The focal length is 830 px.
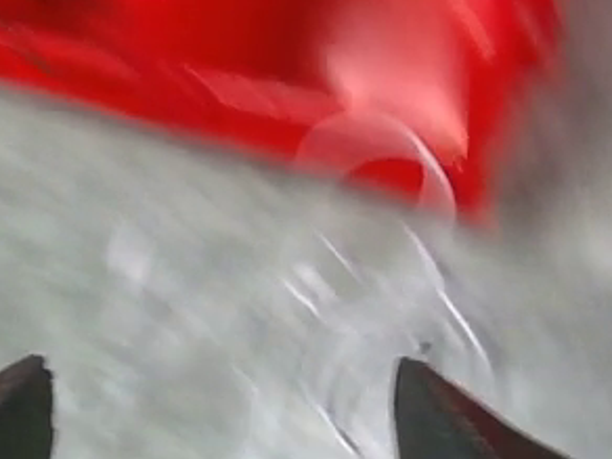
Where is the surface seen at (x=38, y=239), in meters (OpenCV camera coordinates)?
(-0.122, 0.005, 0.368)

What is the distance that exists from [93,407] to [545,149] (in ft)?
0.68

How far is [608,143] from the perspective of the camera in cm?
26.9

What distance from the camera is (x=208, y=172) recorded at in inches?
13.12

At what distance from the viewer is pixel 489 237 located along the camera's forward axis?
28.0 centimetres

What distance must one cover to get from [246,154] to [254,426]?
10.6 cm

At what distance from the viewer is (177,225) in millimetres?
336

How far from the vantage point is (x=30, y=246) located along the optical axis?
37.0cm

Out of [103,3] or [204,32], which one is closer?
[204,32]

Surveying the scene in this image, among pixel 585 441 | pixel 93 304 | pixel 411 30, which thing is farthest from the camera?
pixel 93 304

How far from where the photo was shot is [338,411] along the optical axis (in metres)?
0.29

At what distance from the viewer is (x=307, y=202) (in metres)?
0.31

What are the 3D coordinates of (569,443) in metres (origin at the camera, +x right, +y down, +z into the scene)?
(0.082, 0.067, 0.260)

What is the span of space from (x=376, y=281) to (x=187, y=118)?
0.292ft

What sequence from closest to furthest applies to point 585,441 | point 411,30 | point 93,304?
point 585,441 → point 411,30 → point 93,304

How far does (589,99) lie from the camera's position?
0.27 metres

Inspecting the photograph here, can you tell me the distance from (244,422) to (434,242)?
9.9 centimetres

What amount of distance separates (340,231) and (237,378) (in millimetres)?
69

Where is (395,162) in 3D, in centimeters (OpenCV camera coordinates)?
(2.7, -2.0, 25.7)

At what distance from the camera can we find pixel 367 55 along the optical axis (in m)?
0.31

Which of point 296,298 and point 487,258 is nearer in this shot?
point 487,258

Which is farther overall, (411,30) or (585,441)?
(411,30)
